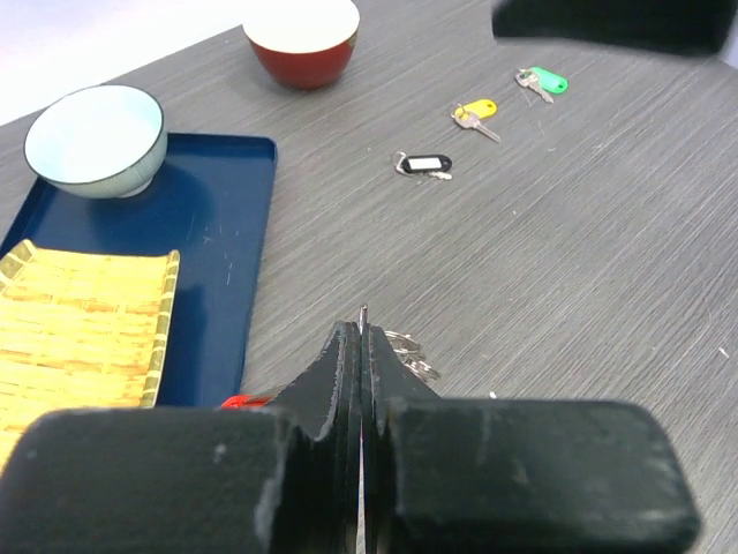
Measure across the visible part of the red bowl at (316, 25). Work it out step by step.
True span ≈ 10.0 cm
Edge pixels: (250, 45), (354, 45)
Apparent span = 354 - 250 = 104 px
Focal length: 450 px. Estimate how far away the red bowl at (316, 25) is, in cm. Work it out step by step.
Depth = focal length × true span / apparent span = 450 × 10.0 / 104 = 43.3 cm
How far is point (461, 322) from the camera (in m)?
0.35
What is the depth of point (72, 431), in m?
0.03
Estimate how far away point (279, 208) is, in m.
0.41
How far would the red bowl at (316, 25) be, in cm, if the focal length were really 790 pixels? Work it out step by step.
Depth = focal length × true span / apparent span = 790 × 10.0 / 104 = 76.0 cm
